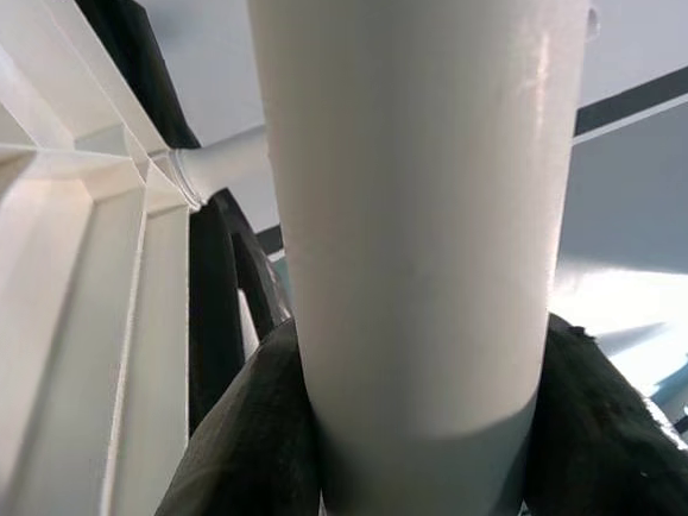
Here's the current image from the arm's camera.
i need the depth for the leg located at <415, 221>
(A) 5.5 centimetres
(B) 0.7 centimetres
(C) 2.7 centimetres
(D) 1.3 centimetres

(A)

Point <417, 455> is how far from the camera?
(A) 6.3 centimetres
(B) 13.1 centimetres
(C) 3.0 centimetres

(A)

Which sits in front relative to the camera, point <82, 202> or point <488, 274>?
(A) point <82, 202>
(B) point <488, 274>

(B)

